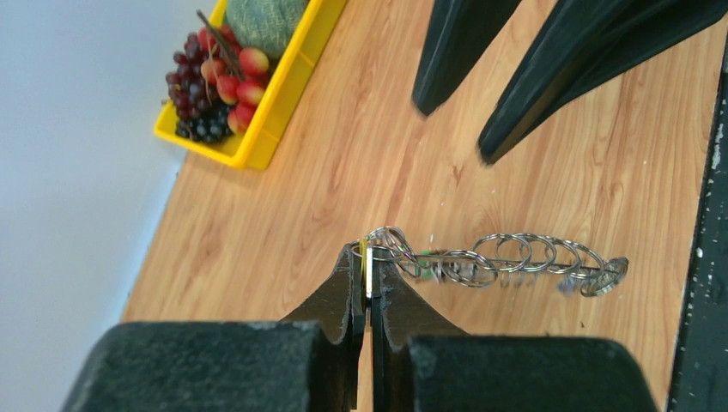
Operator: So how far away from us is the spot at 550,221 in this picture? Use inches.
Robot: 13.5 in
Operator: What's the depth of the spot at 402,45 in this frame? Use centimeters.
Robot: 49.3 cm
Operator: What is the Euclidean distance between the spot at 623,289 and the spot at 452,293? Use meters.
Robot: 0.143 m
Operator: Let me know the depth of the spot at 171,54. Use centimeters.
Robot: 64.1 cm
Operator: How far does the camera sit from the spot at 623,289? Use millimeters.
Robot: 300 mm
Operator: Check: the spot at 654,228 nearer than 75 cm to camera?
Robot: yes
